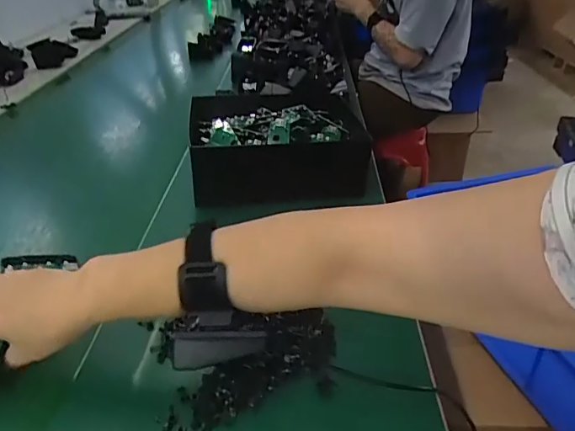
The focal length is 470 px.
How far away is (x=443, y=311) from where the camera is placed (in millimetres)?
283

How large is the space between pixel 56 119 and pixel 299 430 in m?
1.38

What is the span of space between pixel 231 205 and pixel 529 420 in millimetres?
537

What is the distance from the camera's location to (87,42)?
1216mm

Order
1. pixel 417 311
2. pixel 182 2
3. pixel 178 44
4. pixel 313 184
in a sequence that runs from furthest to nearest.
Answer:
pixel 178 44 → pixel 182 2 → pixel 313 184 → pixel 417 311

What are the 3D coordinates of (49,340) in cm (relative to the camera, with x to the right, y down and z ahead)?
(-17.4, 9.1, 34.2)

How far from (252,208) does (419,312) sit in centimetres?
34.3

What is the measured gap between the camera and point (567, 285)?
0.23 m

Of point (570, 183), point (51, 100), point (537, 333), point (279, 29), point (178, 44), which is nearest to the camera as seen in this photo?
point (570, 183)

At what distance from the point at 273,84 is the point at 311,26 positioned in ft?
1.36

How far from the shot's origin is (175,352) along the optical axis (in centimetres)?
34.3

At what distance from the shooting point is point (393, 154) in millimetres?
1394

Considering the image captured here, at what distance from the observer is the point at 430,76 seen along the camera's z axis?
1188mm

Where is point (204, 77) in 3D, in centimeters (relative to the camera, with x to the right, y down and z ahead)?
(-21.3, -35.8, 121.1)

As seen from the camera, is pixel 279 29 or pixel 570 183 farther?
pixel 279 29

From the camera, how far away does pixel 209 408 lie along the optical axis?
36.3 cm

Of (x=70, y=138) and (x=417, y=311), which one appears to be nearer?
(x=417, y=311)

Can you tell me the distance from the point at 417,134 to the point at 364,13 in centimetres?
35.7

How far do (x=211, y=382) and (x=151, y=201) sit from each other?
1197mm

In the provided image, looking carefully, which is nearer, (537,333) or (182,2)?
(537,333)

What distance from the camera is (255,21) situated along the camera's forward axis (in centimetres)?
122.1

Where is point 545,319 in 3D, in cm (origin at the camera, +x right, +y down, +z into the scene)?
(13.7, 5.5, 24.9)

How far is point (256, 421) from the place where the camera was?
358mm
